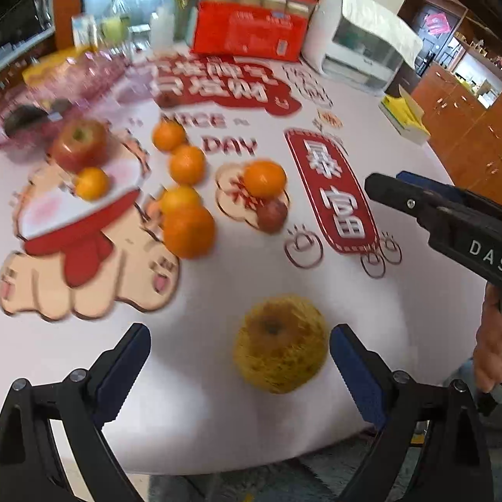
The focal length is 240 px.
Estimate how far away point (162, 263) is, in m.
0.201
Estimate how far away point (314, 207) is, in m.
0.259
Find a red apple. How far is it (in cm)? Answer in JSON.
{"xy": [80, 143], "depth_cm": 18.3}
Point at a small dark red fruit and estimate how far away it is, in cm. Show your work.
Pixel: (272, 214)
Endpoints: (272, 200), (272, 234)
Apparent span = 234 - 200 = 34 px
Actual span ≈ 3.2 cm
Distance = focal length · actual span / apparent span = 240 · 3.2 / 34 = 22.6 cm
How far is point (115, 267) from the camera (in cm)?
19.2
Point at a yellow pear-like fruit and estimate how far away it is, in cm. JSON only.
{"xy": [280, 343], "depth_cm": 14.0}
